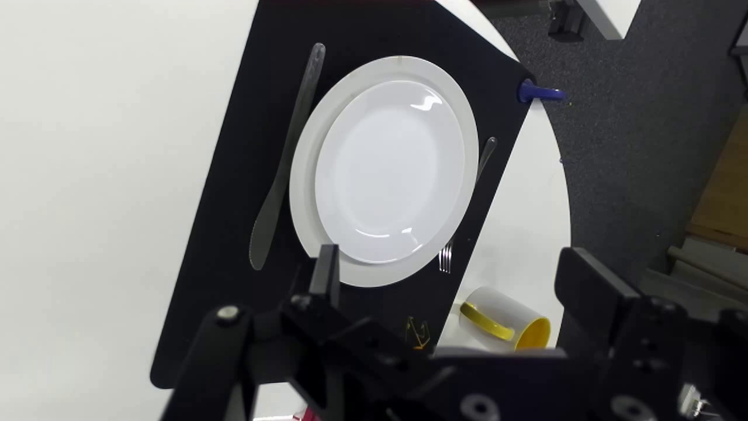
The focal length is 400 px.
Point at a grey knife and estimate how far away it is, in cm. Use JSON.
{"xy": [263, 230], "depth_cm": 37.4}
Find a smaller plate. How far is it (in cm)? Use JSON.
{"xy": [390, 164], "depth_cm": 42.2}
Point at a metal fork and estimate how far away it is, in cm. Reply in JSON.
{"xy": [445, 253], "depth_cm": 52.5}
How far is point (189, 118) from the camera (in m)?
0.314
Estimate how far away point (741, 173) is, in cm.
304.5
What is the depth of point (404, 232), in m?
0.450
